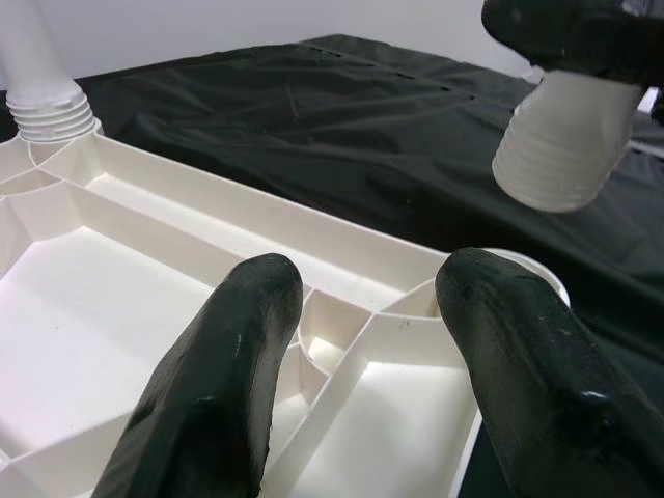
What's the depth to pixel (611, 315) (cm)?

22.0 cm

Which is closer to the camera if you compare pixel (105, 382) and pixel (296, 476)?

Pixel (296, 476)

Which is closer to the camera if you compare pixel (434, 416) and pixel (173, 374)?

Pixel (173, 374)

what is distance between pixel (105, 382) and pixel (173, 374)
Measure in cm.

14.3 cm

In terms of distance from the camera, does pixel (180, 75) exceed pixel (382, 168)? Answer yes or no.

Yes

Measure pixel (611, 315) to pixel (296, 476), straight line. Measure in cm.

18.0 cm

